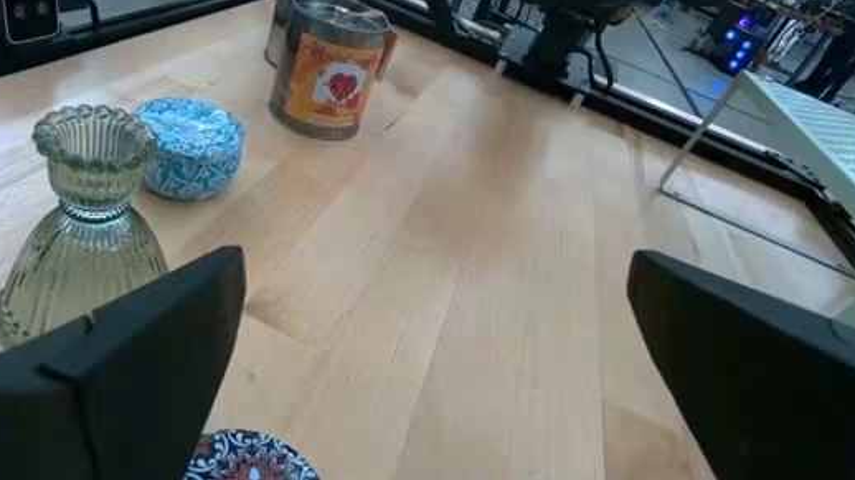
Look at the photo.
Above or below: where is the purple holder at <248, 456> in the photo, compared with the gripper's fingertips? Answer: The purple holder at <248, 456> appears below the gripper's fingertips in the photo.
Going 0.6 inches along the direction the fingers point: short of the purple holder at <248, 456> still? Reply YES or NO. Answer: YES
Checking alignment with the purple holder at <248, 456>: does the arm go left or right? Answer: The purple holder at <248, 456>? left.
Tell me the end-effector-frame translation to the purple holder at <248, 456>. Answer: Shift 2.2 inches left, 3.1 inches down and 1.1 inches forward.
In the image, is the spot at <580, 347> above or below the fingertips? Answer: In the image, the spot at <580, 347> is below the fingertips.
